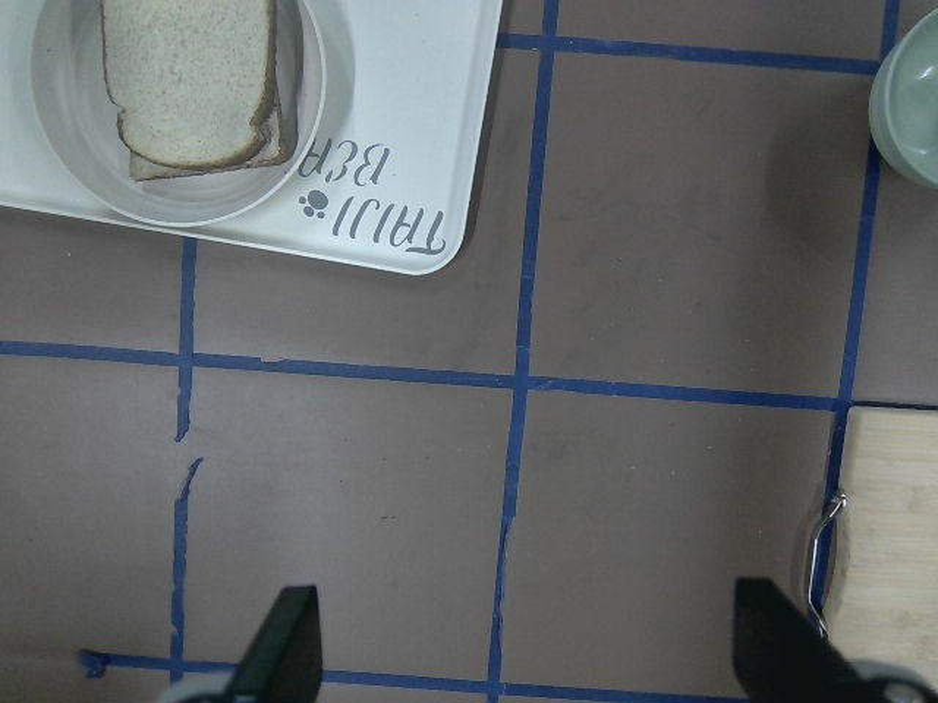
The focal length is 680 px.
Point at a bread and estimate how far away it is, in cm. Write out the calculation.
Pixel: (191, 73)
Edge pixels: (107, 85), (274, 85)
Apparent size = 274 - 107 = 167 px
Real size ≈ 10.6 cm
Depth = focal length * real size / apparent size = 680 * 10.6 / 167 = 43.2 cm
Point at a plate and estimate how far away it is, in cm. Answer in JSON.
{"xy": [76, 113], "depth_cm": 48.0}
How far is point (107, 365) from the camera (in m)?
0.498
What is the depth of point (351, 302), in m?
0.493
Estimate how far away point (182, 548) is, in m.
0.510
